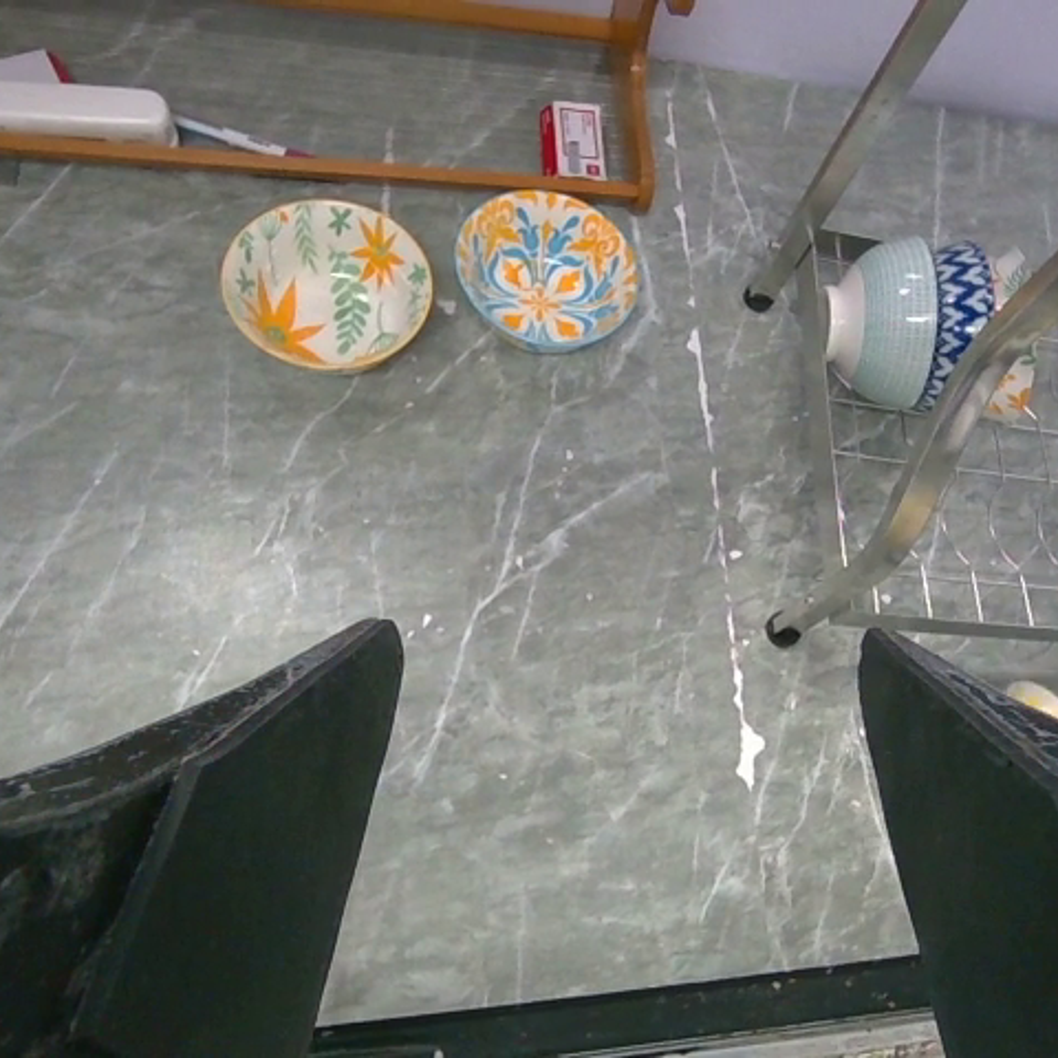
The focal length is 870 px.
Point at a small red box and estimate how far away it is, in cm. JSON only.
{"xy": [571, 126], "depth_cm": 64.4}
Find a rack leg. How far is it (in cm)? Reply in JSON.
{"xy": [924, 38], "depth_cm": 44.1}
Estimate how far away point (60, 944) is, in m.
0.065
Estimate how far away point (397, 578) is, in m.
0.519
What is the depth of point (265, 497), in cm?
51.6
